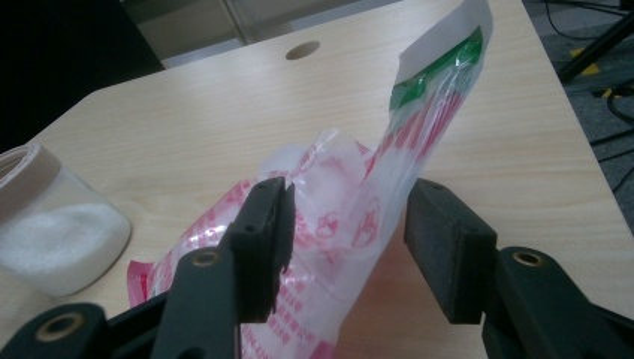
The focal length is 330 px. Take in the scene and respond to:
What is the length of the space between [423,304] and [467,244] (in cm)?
9.9

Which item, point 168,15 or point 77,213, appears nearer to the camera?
point 77,213

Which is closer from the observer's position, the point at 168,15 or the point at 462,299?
the point at 462,299

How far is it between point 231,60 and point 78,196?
0.349 meters

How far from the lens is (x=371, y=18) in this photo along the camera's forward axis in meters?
0.436

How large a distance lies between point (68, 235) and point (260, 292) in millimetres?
229

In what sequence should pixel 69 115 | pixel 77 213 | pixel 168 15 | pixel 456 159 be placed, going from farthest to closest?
1. pixel 168 15
2. pixel 69 115
3. pixel 77 213
4. pixel 456 159

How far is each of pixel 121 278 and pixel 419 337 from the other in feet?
0.699

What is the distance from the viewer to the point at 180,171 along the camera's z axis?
0.324 meters

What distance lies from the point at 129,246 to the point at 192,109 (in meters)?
0.220

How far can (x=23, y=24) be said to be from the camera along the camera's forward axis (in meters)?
0.984

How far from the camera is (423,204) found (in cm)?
8.7

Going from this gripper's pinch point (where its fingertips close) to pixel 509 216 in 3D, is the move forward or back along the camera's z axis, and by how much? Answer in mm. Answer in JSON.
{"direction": "forward", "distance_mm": 59}

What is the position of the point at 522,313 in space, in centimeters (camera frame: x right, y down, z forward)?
(3.5, 2.2, 5.4)

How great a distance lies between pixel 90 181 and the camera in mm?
379

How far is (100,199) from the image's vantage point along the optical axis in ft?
0.851

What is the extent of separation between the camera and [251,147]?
0.309 meters

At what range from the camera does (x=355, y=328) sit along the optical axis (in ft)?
0.518

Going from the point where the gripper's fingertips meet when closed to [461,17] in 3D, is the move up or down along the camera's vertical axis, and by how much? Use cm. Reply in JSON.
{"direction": "up", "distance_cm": 5.1}

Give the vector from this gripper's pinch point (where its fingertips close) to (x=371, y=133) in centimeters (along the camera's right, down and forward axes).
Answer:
(3.5, -4.3, 14.7)

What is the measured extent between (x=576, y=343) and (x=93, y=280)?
0.957 feet

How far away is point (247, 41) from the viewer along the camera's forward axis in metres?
1.768

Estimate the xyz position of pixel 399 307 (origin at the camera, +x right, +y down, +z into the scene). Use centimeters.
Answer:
(4.1, 6.2, 15.8)

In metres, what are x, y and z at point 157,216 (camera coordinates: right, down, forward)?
(-0.138, 0.032, 0.281)

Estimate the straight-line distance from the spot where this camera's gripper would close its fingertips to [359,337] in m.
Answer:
0.081

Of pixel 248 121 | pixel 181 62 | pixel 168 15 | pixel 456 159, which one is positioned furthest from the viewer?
pixel 181 62

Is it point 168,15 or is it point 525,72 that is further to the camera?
point 168,15
